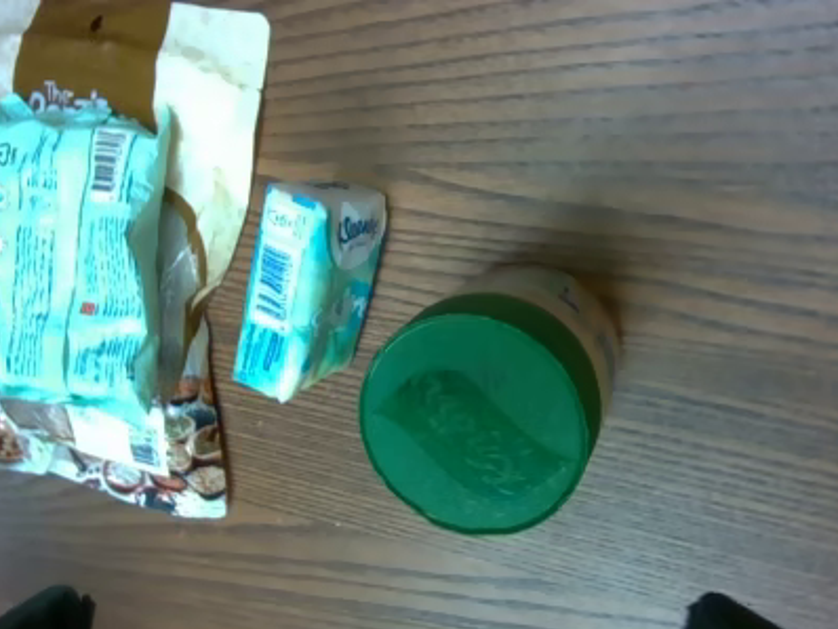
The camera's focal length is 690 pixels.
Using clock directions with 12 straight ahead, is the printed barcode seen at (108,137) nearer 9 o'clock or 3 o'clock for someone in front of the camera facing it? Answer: 3 o'clock.
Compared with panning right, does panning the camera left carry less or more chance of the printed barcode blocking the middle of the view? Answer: More.
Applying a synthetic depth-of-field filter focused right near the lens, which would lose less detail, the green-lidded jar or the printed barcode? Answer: The green-lidded jar.
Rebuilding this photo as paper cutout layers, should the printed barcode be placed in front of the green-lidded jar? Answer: No.
